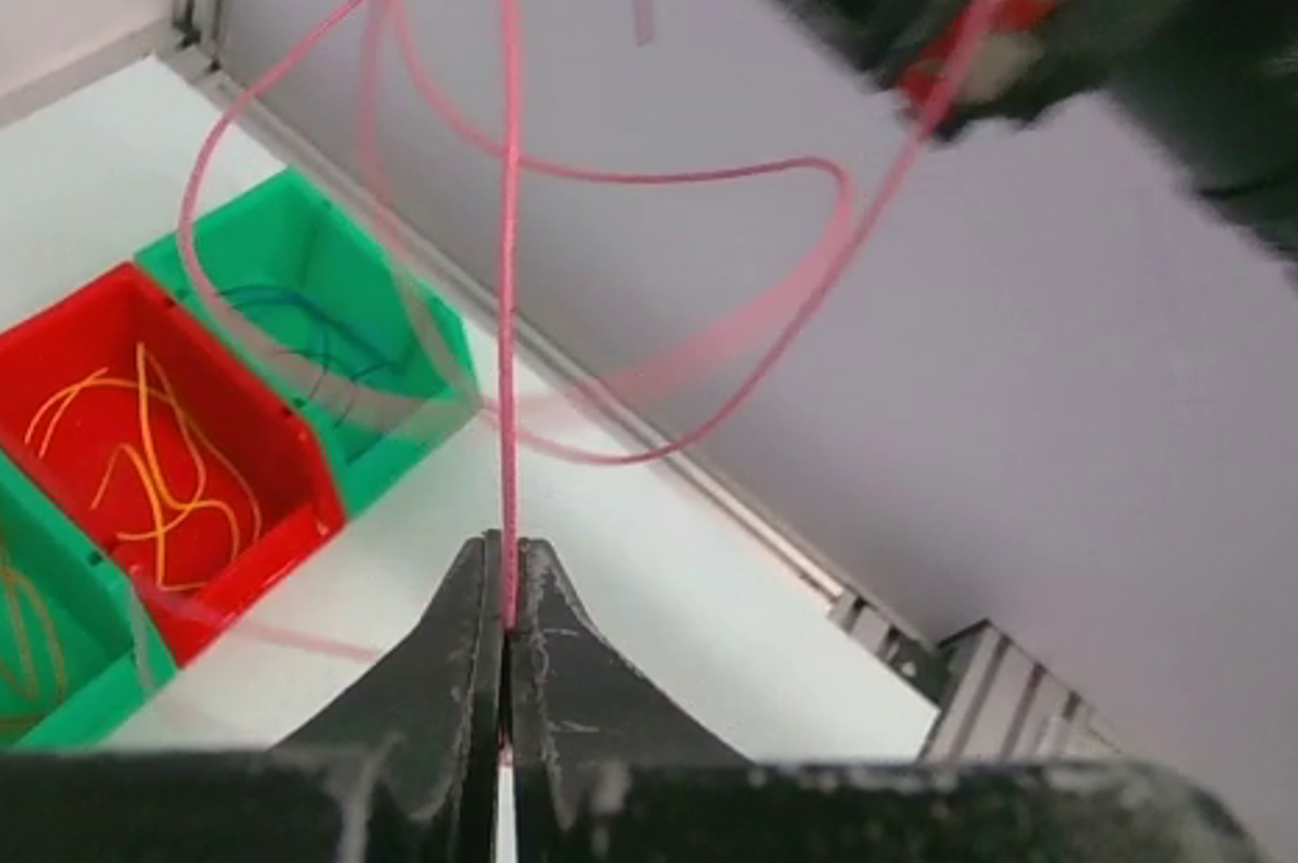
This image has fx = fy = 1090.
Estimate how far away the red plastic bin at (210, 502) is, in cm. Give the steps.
Real size ≈ 18.0 cm
Opposite edges: (43, 312), (275, 579)
Size in pixels = √((275 − 43)² + (579 − 312)²) = 354 px
Depth = focal length × real size / size in pixels = 1090 × 18.0 / 354 = 55.4 cm
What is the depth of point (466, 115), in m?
0.740
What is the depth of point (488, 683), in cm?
9.4
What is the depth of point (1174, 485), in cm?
60.7
